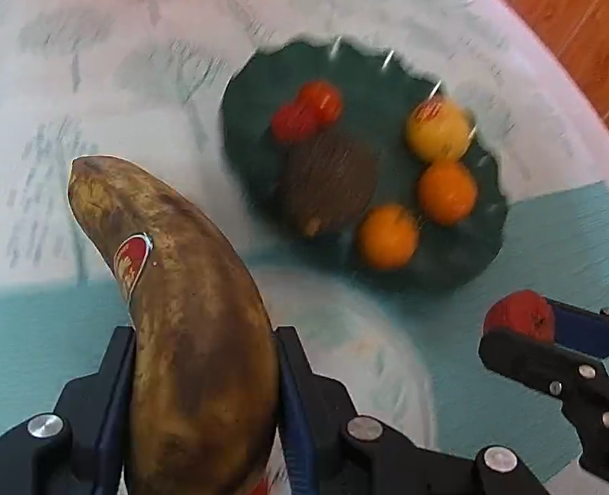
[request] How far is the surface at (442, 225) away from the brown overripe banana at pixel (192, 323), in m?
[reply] 0.28 metres
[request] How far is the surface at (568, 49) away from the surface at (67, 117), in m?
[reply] 2.06 metres
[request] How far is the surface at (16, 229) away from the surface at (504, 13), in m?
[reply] 0.74 metres
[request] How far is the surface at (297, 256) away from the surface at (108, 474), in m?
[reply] 0.23 metres
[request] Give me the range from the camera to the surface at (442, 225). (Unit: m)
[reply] 0.34 metres
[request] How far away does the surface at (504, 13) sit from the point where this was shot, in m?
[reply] 0.63 metres
